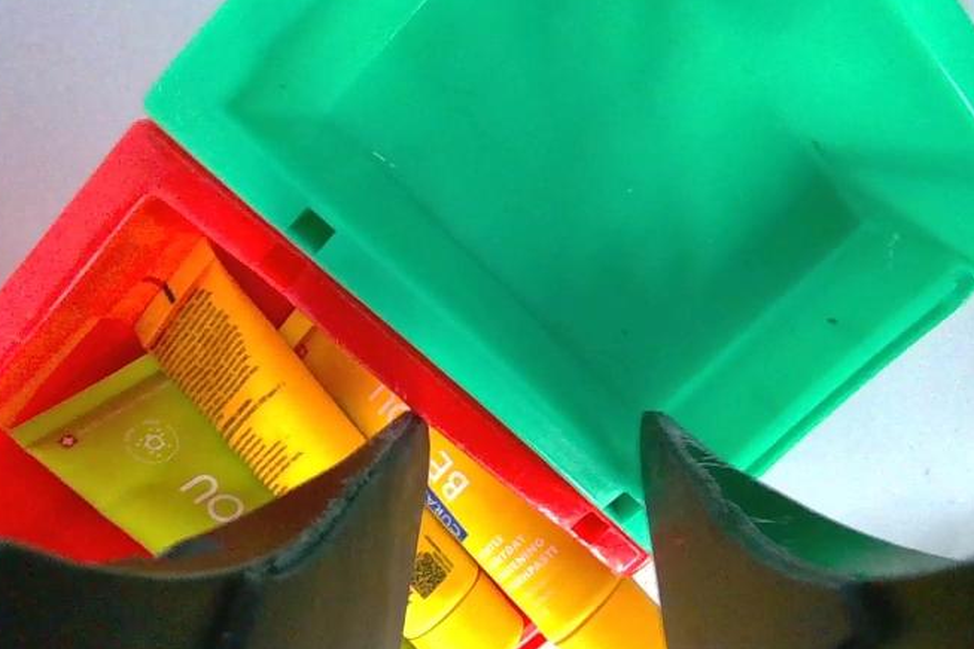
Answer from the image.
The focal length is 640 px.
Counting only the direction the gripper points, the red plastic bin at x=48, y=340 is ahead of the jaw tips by 0.006 meters.
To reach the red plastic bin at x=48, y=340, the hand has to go left.
